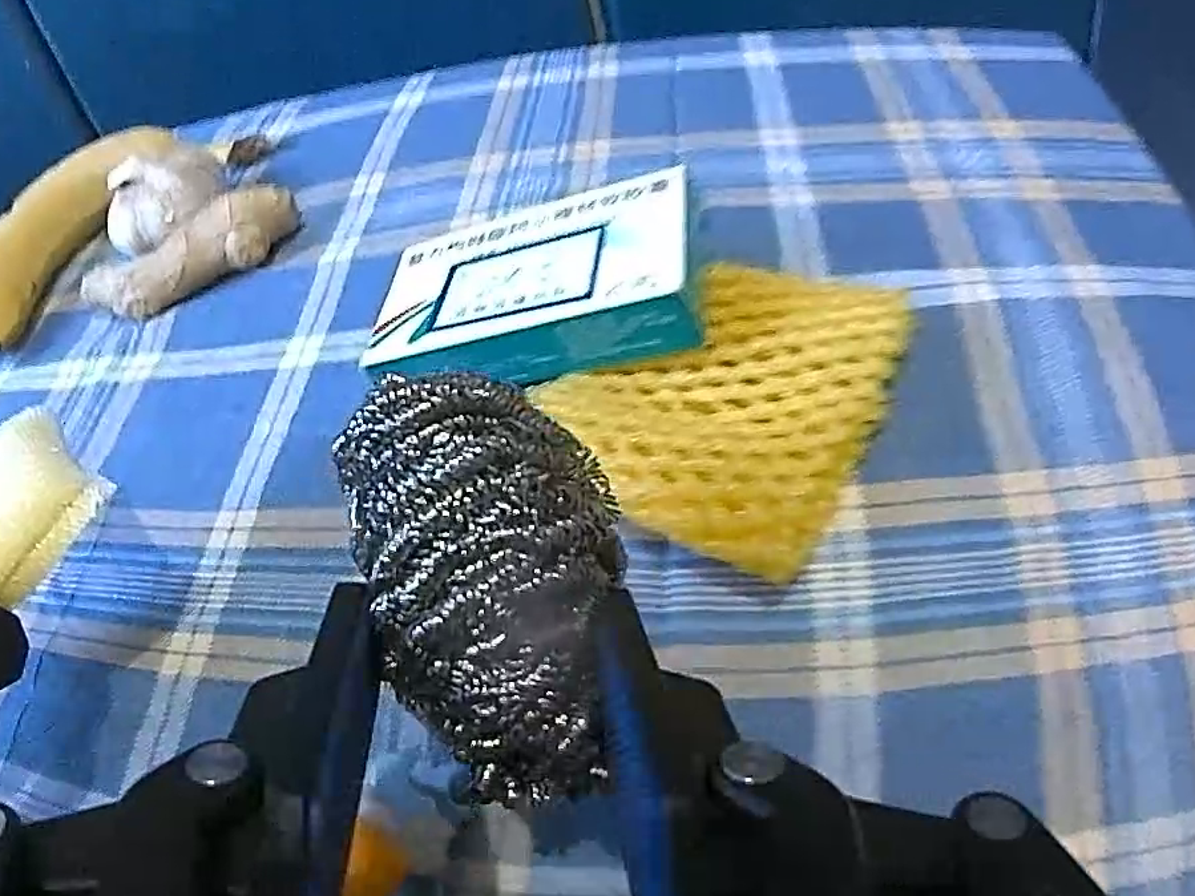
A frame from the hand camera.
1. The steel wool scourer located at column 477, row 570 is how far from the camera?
11.2 centimetres.
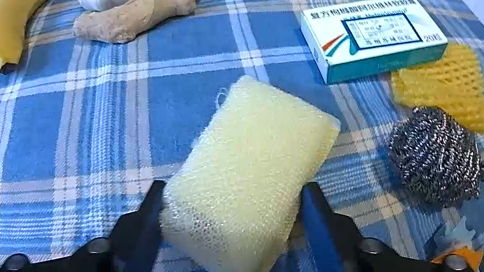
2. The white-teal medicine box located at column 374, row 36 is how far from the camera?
16.2 centimetres.
